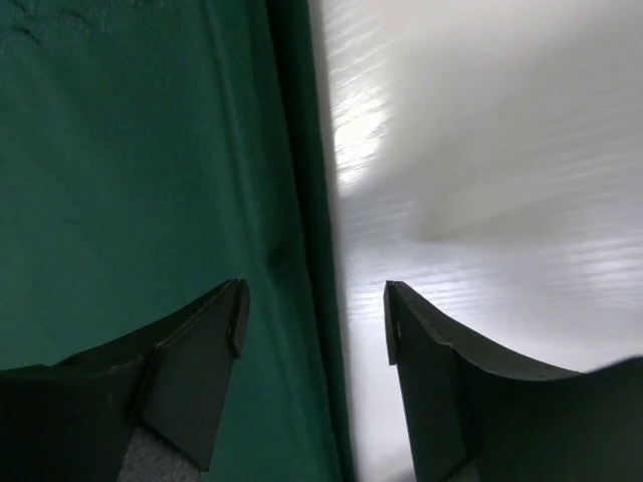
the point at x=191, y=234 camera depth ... 8 inches
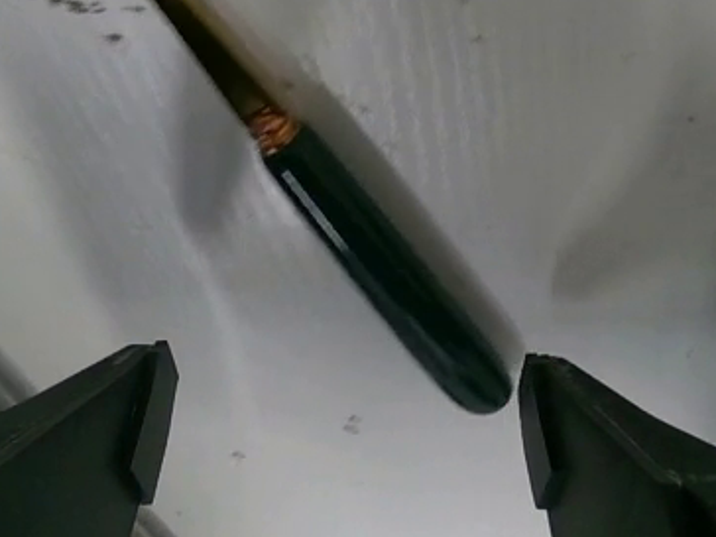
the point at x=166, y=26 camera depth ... 5 inches
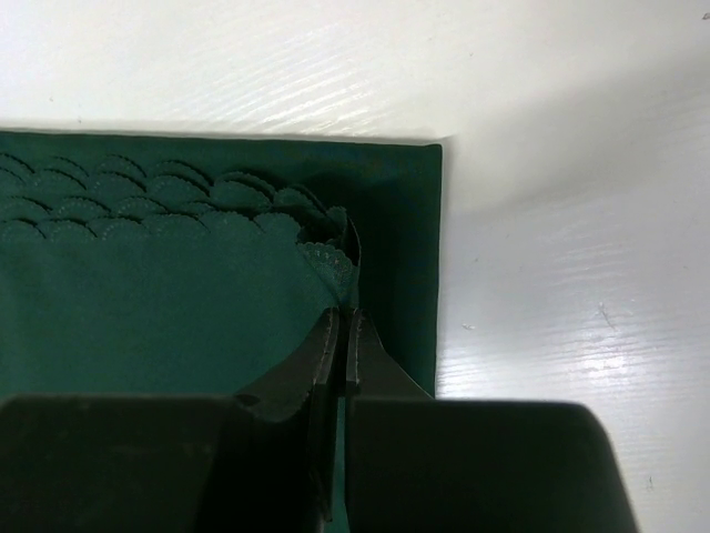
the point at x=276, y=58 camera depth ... 7 inches
